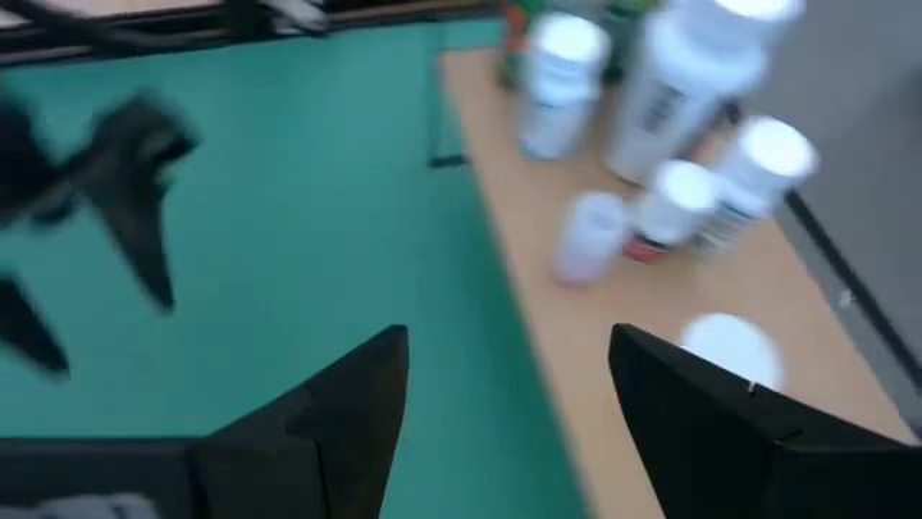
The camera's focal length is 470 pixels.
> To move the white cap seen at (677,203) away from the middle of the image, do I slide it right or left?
Right
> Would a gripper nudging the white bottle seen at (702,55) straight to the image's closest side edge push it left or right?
Right
